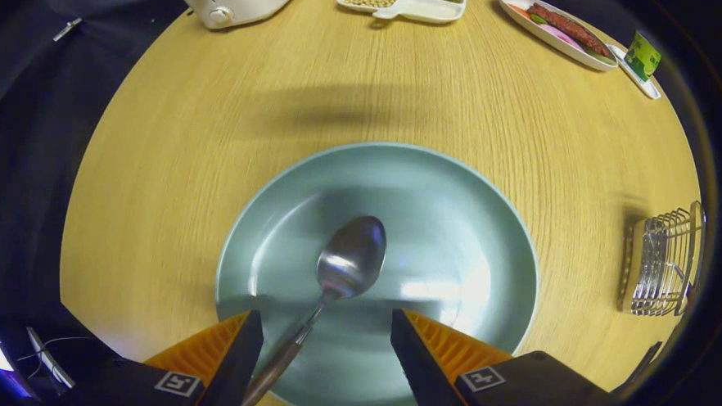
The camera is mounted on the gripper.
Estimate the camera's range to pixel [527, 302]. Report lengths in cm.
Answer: 14.0 centimeters
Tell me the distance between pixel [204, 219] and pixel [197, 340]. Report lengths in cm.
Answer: 14.0 centimeters
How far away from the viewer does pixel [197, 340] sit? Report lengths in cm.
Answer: 9.0 centimeters
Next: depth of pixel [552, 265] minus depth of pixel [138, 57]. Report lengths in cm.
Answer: -29.8 centimeters
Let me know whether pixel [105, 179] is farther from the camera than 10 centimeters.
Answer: yes
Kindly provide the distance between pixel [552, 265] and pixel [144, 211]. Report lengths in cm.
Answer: 38.1 centimeters
